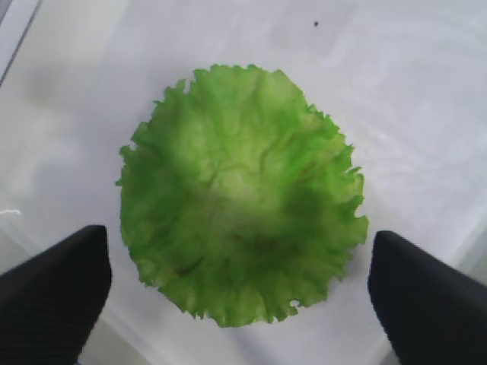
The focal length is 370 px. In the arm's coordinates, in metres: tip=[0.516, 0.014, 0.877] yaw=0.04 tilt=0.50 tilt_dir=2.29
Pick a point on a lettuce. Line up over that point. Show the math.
Lettuce: pixel (241, 192)
Going straight down, the gripper lands at: (275, 229)
Error right in the picture ≈ -0.016 m
Error up in the picture ≈ 0.016 m
Picture right, in the arm's axes = (cos(yaw), sin(yaw)) = (cos(0.04), sin(0.04)) = (0.999, 0.040)
Picture up, in the arm's axes = (-sin(yaw), cos(yaw)) = (-0.040, 0.999)
Move = error right · picture right + error up · picture up = -0.016 · (0.999, 0.040) + 0.016 · (-0.040, 0.999) = (-0.017, 0.015) m
Target = tip + move = (0.516, 0.014) + (-0.017, 0.015) = (0.499, 0.029) m
Distance to move = √((-0.017)² + 0.015²) = 0.023 m
Already lined up (within 0.02 m)? 0.023 ≥ 0.02, so no
